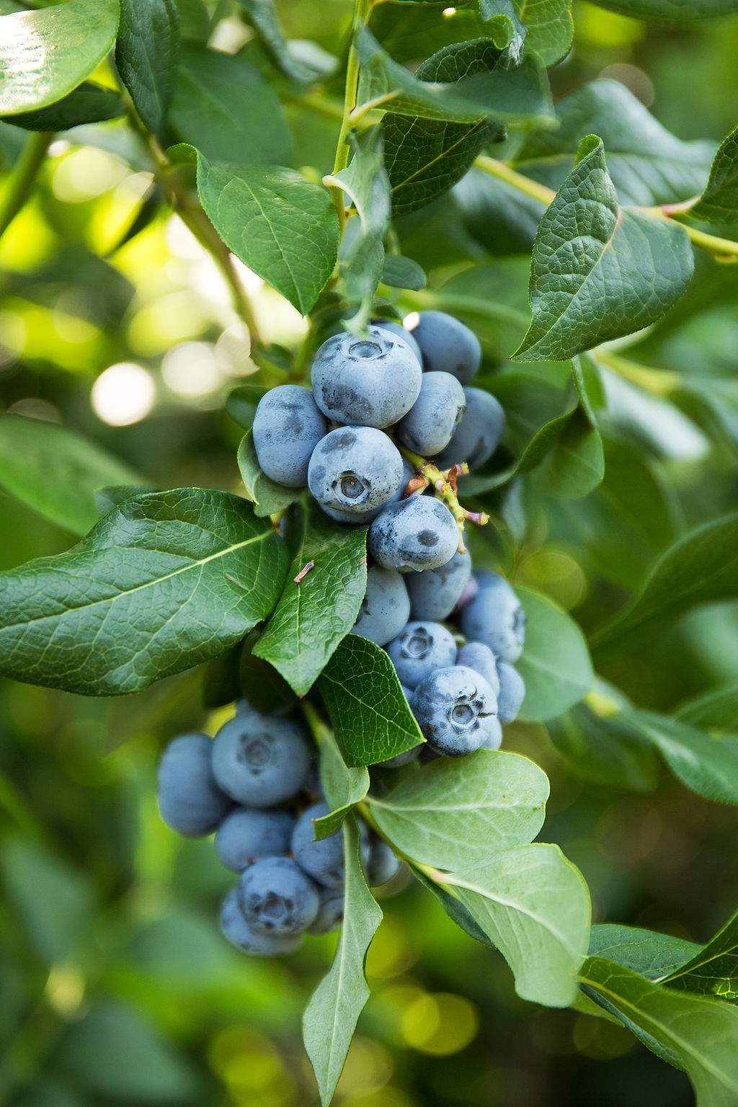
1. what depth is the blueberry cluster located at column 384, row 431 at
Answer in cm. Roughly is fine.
22
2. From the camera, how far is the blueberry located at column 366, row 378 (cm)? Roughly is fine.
21
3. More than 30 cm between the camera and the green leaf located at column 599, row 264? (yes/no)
no
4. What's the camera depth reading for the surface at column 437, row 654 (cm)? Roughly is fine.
22
